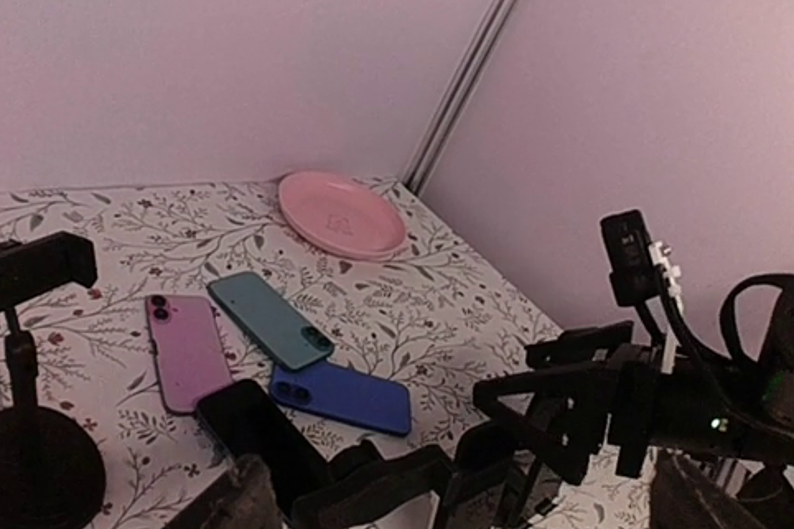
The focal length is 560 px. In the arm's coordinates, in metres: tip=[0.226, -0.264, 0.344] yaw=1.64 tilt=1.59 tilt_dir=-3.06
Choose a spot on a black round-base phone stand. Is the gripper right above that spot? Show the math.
Black round-base phone stand: at (40, 491)
Going straight down, the gripper lands: below the image
Gap right in the image: about -0.162 m
Gap up in the image: about 0.108 m
Image right, in the arm's axes = (cos(yaw), sin(yaw)) = (cos(1.64), sin(1.64)) = (-0.069, 0.998)
Image up, in the arm's axes = (-sin(yaw), cos(yaw)) = (-0.998, -0.069)
Move = gap right * image right + gap up * image up = -0.162 * (-0.069, 0.998) + 0.108 * (-0.998, -0.069) = (-0.097, -0.169) m
New position = tip + move = (0.226, -0.264) + (-0.097, -0.169) = (0.129, -0.433) m
Distance to move = sqrt((-0.097)^2 + (-0.169)^2) = 0.195 m
Lined up (within 0.02 m)? 0.195 >= 0.02, so no
